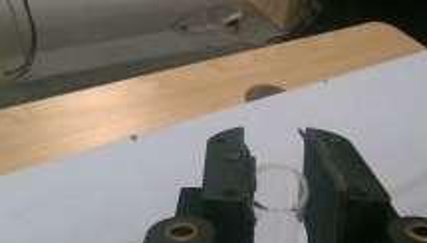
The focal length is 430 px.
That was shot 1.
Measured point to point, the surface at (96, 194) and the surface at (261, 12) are 6 feet apart.
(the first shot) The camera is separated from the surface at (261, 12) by 7 feet.
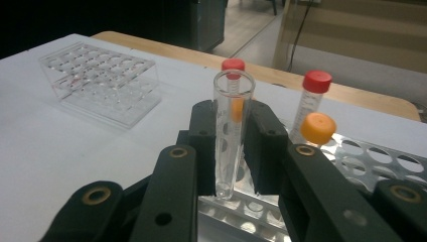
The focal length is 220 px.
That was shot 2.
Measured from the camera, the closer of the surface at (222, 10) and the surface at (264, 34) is the surface at (222, 10).
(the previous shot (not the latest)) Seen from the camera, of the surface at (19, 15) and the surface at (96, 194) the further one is the surface at (19, 15).
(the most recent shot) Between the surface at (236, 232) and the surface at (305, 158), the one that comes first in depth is the surface at (305, 158).
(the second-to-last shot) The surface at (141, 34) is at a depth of 6 feet.
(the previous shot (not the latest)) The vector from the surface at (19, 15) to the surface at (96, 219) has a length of 6 feet.
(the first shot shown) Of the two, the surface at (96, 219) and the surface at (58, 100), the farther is the surface at (58, 100).
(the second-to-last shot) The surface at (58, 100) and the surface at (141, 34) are 5 feet apart.
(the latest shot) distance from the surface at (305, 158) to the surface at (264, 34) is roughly 9 feet
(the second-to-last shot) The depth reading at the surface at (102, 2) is 7 feet.
